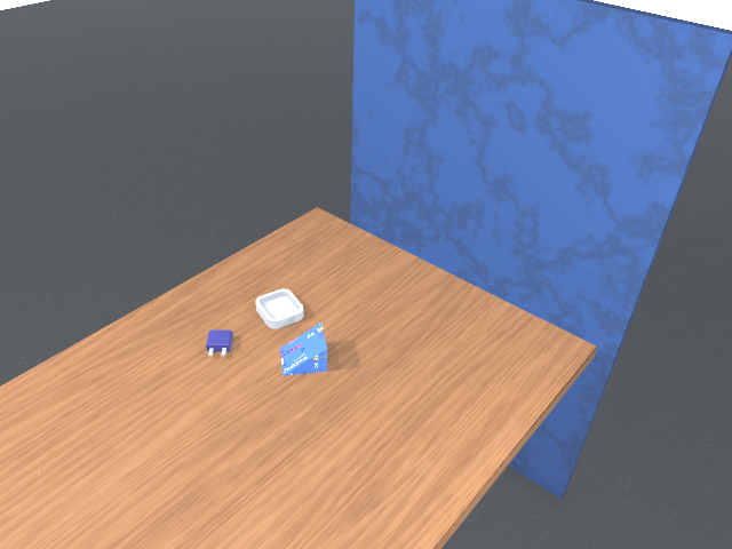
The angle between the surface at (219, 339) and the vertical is 88 degrees.
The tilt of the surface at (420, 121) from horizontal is 90 degrees.
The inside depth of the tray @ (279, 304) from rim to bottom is 0.012 m.
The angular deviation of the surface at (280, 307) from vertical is 90 degrees.
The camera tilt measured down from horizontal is 38 degrees.
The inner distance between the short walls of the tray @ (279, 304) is 0.066 m.
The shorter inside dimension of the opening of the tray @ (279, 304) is 0.059 m.
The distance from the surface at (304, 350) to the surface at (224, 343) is 0.142 m.
